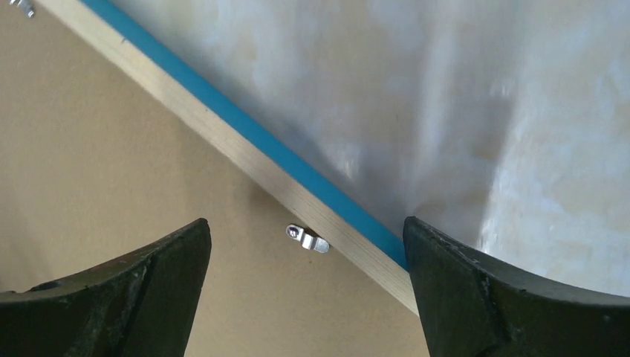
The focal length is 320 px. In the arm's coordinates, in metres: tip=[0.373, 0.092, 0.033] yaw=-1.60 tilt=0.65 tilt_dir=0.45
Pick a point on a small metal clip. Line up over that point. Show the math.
Small metal clip: pixel (311, 242)
Going straight down, the gripper lands at: (310, 220)
Gap right in the picture ≈ -0.003 m
Gap up in the picture ≈ -0.016 m
Picture right, in the arm's axes = (cos(yaw), sin(yaw)) = (cos(-1.60), sin(-1.60)) = (-0.029, -1.000)
Picture up, in the arm's axes = (-sin(yaw), cos(yaw)) = (1.000, -0.029)
Move = gap right × picture right + gap up × picture up = -0.003 × (-0.029, -1.000) + (-0.016) × (1.000, -0.029) = (-0.016, 0.003) m
New position = tip + move = (0.373, 0.092) + (-0.016, 0.003) = (0.357, 0.095) m
Length of the move = √((-0.016)² + 0.003²) = 0.016 m
Lined up already (within 0.02 m)? 0.016 < 0.02, so yes
